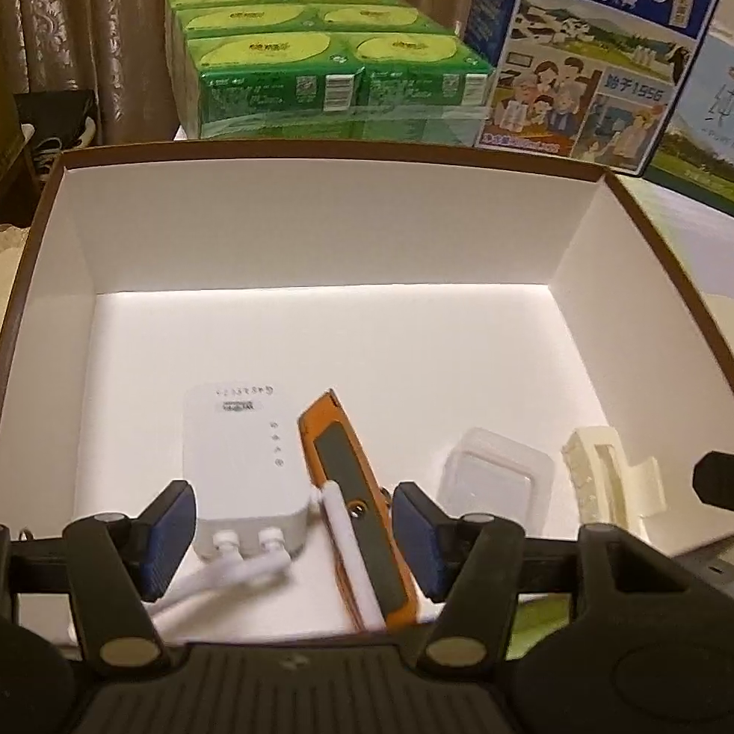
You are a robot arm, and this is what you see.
Question: With the gripper opened to 1in, will the white WiFi repeater at (244, 457) fit between the fingers? Format: JSON
Answer: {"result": false}

Question: So how far is the white WiFi repeater at (244, 457) from the orange utility knife at (335, 457) in inches? Format: JSON
Answer: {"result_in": 2.2}

